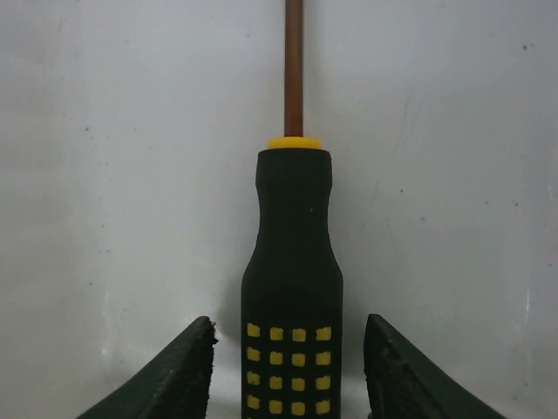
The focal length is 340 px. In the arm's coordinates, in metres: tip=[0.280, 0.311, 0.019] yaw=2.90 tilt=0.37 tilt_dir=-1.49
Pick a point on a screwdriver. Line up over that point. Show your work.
Screwdriver: pixel (292, 244)
Going straight down, the gripper lands at: (289, 334)
Offset right in the image ~ 0.002 m
Offset up in the image ~ 0.028 m
Image right, in the arm's axes = (cos(yaw), sin(yaw)) = (cos(2.90), sin(2.90)) = (-0.971, 0.239)
Image up, in the arm's axes = (-sin(yaw), cos(yaw)) = (-0.239, -0.971)
Move = offset right * image right + offset up * image up = 0.002 * (-0.971, 0.239) + 0.028 * (-0.239, -0.971) = (-0.009, -0.027) m
New position = tip + move = (0.280, 0.311) + (-0.009, -0.027) = (0.271, 0.284) m
Distance to move = sqrt((-0.009)**2 + (-0.027)**2) = 0.028 m
Lined up before moving (within 0.02 m)? 0.028 >= 0.02, so no
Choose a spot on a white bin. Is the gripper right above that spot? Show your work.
White bin: pixel (131, 175)
Going straight down, the gripper lands at: (289, 334)
Offset right in the image ~ -0.049 m
Offset up in the image ~ 0.045 m
Image right, in the arm's axes = (cos(yaw), sin(yaw)) = (cos(2.90), sin(2.90)) = (-0.971, 0.239)
Image up, in the arm's axes = (-sin(yaw), cos(yaw)) = (-0.239, -0.971)
Move = offset right * image right + offset up * image up = -0.049 * (-0.971, 0.239) + 0.045 * (-0.239, -0.971) = (0.037, -0.055) m
New position = tip + move = (0.280, 0.311) + (0.037, -0.055) = (0.317, 0.256) m
Distance to move = sqrt(0.037**2 + (-0.055)**2) = 0.066 m
Lined up (within 0.02 m)? 0.066 >= 0.02, so no
